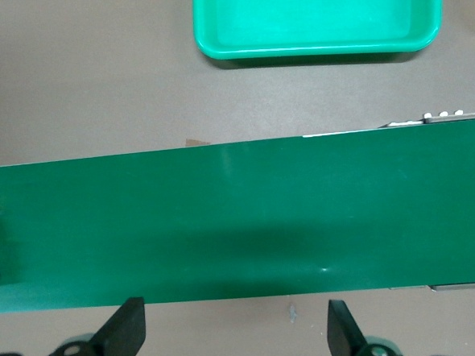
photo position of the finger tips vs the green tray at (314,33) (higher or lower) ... lower
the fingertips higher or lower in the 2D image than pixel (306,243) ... lower
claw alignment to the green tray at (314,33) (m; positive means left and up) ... (-0.07, +0.22)
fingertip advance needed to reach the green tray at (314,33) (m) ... 0.20
